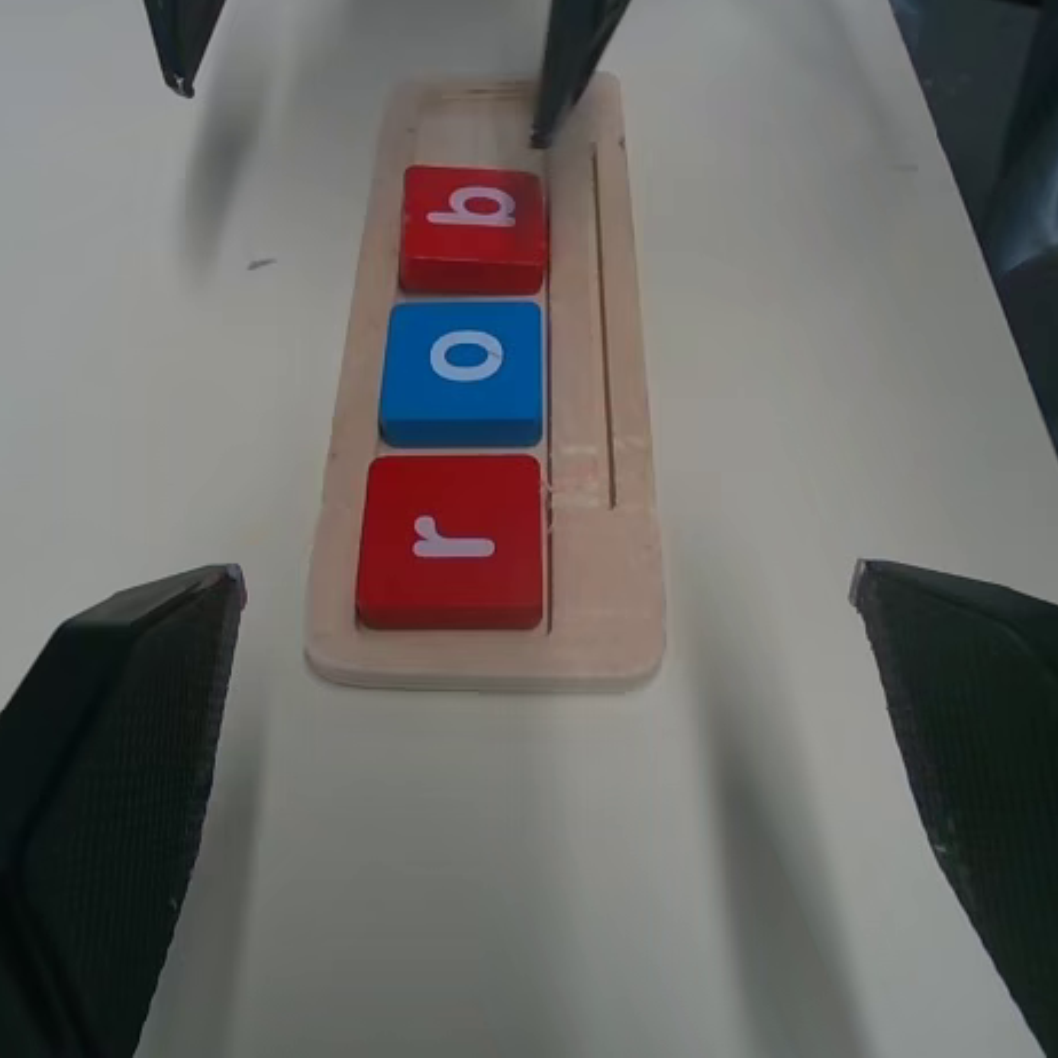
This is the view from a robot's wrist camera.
the pale wooden tray aperture needed: 0.057 metres
